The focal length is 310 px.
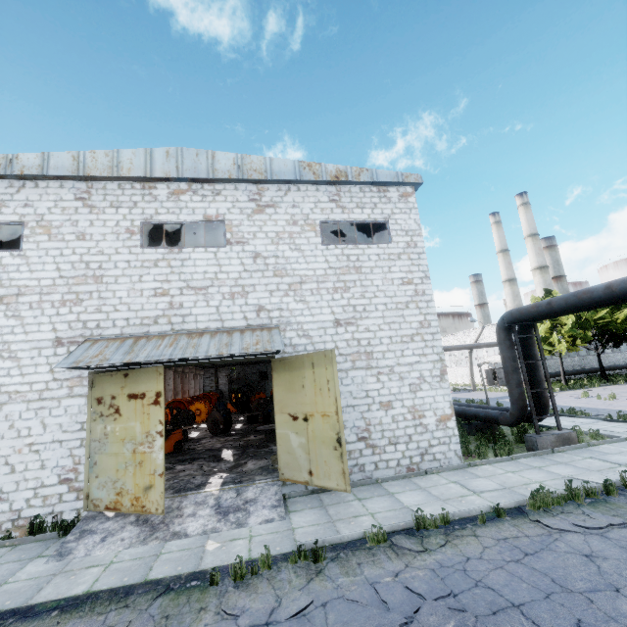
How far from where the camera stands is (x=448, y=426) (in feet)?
37.3

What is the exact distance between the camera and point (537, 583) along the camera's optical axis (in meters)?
4.97

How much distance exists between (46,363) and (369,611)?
35.1 feet

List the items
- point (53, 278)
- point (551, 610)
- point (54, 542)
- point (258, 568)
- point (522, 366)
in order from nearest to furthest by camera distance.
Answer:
1. point (551, 610)
2. point (258, 568)
3. point (54, 542)
4. point (53, 278)
5. point (522, 366)

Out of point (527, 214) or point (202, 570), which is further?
point (527, 214)

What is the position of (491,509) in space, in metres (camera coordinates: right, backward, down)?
(4.20, -7.41, 4.64)

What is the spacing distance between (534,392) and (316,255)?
10328 mm

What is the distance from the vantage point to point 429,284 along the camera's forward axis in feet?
40.9

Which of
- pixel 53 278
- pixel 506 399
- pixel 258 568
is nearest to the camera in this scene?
pixel 258 568

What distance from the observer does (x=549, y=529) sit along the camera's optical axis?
21.2 ft

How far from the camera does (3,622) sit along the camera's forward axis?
5293 millimetres

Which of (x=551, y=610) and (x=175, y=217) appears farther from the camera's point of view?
(x=175, y=217)

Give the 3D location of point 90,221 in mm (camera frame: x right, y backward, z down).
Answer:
(-7626, -10727, -3134)

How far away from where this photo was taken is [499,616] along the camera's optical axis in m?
4.40

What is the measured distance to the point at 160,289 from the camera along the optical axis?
34.9ft

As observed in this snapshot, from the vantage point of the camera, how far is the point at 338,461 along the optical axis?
28.3ft

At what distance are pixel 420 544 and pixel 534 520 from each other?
2606mm

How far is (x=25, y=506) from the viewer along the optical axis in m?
8.79

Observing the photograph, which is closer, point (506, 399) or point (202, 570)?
point (202, 570)

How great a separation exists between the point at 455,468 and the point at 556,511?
3.65 meters

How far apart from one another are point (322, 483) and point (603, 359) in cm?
4793

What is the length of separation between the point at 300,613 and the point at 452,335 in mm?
49713

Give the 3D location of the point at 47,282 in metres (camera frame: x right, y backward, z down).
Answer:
(-8.56, -10.09, -0.99)
